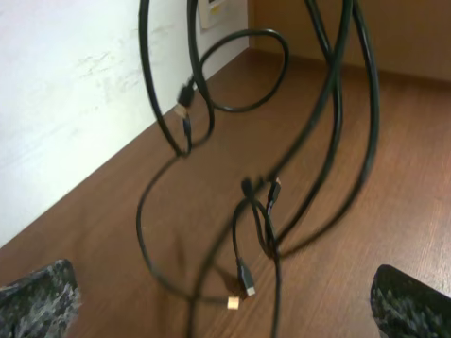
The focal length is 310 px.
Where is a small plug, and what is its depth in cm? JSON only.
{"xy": [244, 275], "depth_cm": 43.8}
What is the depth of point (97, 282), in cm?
45.5
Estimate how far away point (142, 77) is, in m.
0.669
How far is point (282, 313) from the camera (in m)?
0.401
